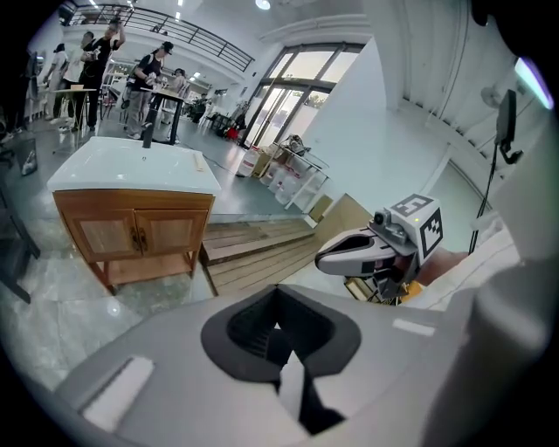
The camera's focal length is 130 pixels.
1. In this picture, how far from the camera is the point at (267, 127)? [m] Roughly is fine. Use a full sentence.
The image puts the point at (267, 127) at a depth of 3.5 metres.
2. Measure the straight-line distance from the point at (217, 152) to the point at (166, 280). [m] Roughly is fine. Use a full sentence.
The straight-line distance between the point at (217, 152) and the point at (166, 280) is 2.6 metres.
3. What is the depth value of the point at (257, 199)? [m] Roughly is fine. Use a full sentence.
The distance from the camera to the point at (257, 199) is 1.7 metres.
